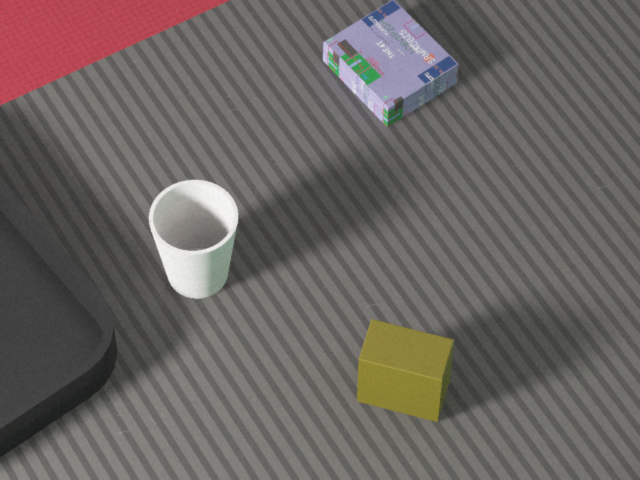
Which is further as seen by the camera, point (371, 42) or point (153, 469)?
point (371, 42)

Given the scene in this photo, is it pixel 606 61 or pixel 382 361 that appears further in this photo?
pixel 606 61

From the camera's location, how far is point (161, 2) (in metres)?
3.12

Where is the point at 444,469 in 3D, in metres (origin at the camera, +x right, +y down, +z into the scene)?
(0.095, 0.175, 1.695)

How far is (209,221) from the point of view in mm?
1768

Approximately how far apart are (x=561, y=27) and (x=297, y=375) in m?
0.41

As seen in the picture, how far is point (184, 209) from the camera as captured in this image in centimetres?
175.8

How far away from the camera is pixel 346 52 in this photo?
73.80 inches

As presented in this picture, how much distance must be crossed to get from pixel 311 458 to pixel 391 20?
0.41 meters

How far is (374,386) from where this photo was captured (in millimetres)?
1697

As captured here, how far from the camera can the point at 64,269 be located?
175.3 cm

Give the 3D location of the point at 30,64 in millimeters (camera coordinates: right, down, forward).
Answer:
(-398, -242, 3063)

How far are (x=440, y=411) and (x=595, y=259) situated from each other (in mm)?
192

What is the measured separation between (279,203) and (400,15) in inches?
8.02

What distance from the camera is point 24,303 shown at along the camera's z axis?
176.9 centimetres

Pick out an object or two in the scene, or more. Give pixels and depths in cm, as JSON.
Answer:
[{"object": "box", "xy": [404, 370], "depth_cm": 166.5}]

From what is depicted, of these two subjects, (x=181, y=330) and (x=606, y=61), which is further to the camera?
(x=606, y=61)

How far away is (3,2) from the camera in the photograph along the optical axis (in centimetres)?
312.1
